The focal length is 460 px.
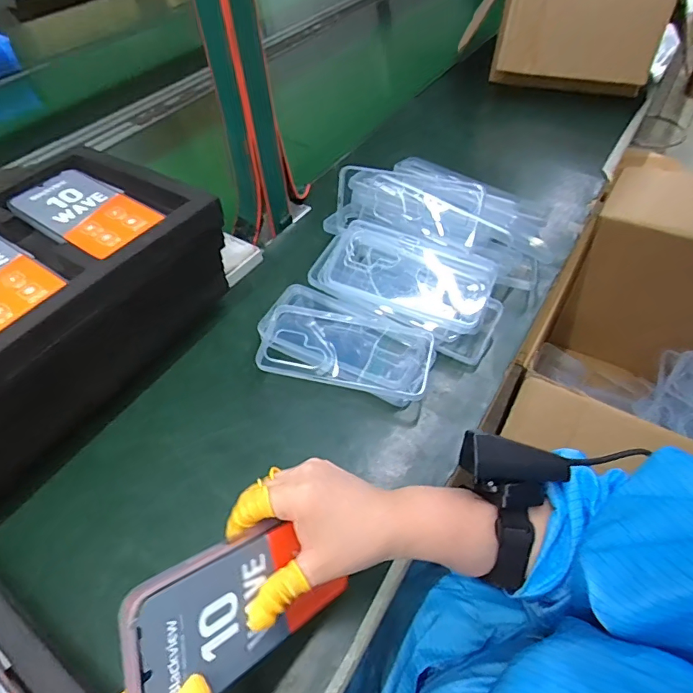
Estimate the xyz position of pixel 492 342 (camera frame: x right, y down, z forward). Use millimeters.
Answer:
(159, -4, 496)

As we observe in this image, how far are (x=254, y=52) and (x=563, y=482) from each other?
49.4 cm

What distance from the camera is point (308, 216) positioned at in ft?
2.170

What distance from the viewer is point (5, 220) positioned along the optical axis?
429 mm

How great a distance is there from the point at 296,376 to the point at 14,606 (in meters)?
0.281

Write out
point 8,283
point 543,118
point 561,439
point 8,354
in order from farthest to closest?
point 543,118 > point 561,439 > point 8,283 > point 8,354

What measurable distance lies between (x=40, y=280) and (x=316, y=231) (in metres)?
0.342

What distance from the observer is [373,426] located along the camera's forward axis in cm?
43.8

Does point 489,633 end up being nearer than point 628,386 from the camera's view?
Yes

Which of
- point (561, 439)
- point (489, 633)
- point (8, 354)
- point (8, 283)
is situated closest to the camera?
point (8, 354)

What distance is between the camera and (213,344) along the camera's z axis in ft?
1.661

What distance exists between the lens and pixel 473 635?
1.451ft

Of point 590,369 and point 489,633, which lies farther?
point 590,369

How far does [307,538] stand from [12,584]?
0.267 m

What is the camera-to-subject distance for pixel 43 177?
488 mm

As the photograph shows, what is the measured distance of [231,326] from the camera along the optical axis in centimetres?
52.7

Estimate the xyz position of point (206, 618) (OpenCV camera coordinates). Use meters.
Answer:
(-0.077, 0.149, 0.249)

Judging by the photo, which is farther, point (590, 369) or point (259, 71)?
point (590, 369)

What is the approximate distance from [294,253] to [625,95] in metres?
0.669

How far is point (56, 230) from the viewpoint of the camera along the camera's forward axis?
1.399ft

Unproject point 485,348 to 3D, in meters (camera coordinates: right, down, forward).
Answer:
(0.151, 0.002, 0.494)

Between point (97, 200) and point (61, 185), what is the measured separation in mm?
55

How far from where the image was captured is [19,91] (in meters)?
1.106
